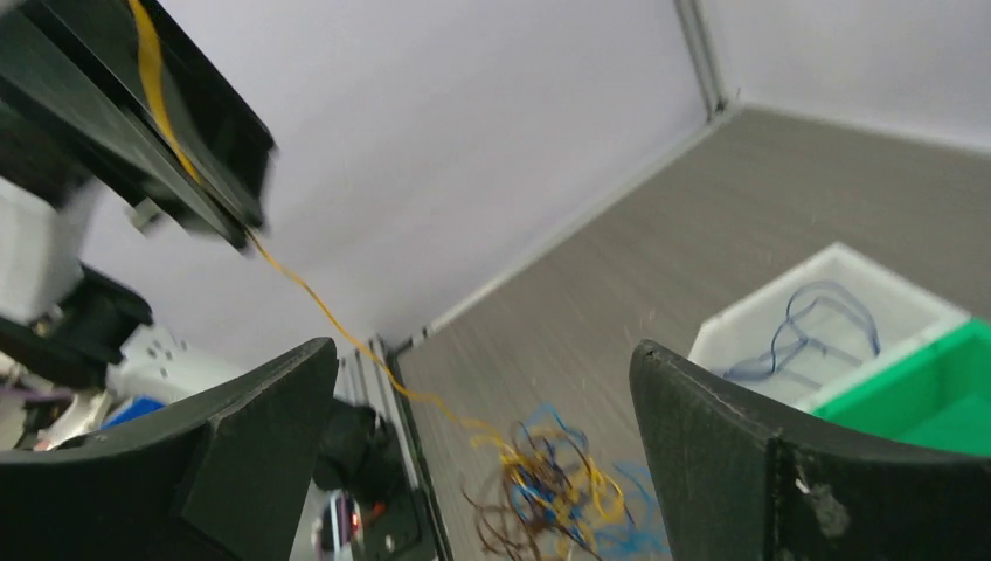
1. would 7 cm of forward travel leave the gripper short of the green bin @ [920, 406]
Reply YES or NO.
YES
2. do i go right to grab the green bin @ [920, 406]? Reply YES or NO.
YES
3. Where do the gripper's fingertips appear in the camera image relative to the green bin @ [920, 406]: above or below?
above
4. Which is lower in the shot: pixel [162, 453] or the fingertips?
pixel [162, 453]
